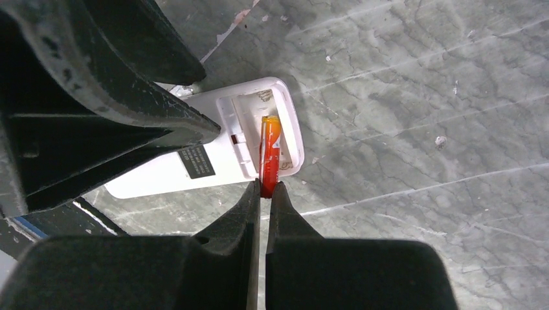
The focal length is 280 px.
Would you say point (531, 126) or point (254, 218) is farther from the camera?
That would be point (531, 126).
Of the two, point (119, 169) and point (485, 278), which one is farther back?
Point (485, 278) is the more distant one.
Camera distance of point (535, 157)?
Approximately 14.6 cm.
Give me the direct distance from point (535, 157) to point (485, 278).
Around 9.4 cm, point to point.
Estimate depth: point (491, 50).
Around 12.7 cm.
Give an estimate of the distance between point (491, 50) and point (531, 126).
I get 4.6 cm.
Say the depth of point (127, 103).
Around 6.7 cm.
